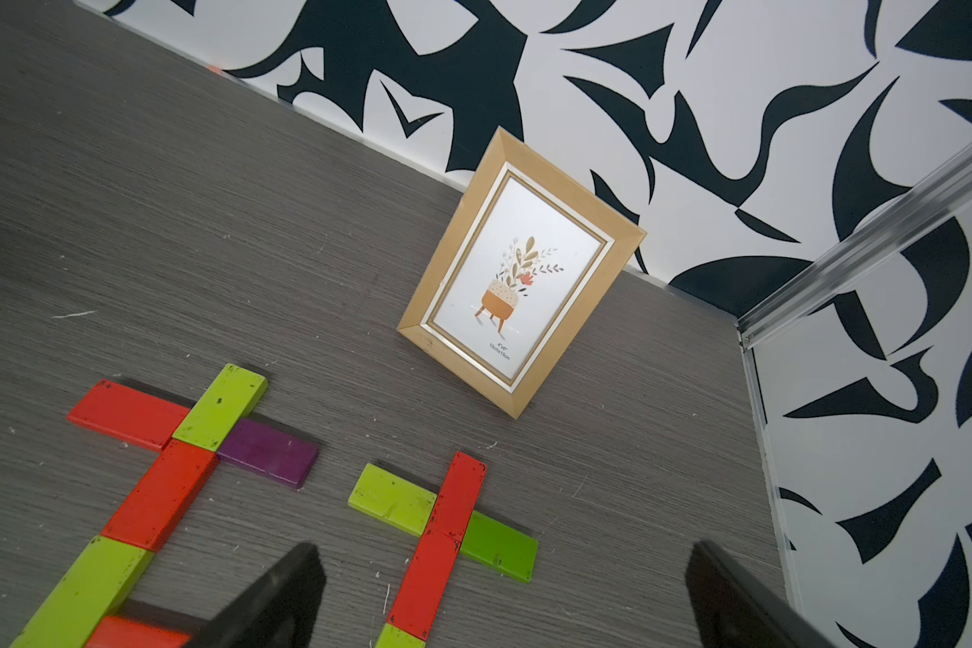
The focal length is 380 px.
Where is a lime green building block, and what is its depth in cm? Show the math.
Pixel: (386, 497)
Edge pixels: (356, 483), (428, 516)
Size in the image = sqrt((428 - 356)^2 + (516 - 483)^2) = 79 px
Actual size ≈ 5.9 cm
Distance = focal length * actual size / size in the image = 380 * 5.9 / 79 = 28.4 cm
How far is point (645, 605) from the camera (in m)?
0.32
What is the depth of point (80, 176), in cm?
36.0
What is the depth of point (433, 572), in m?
0.27
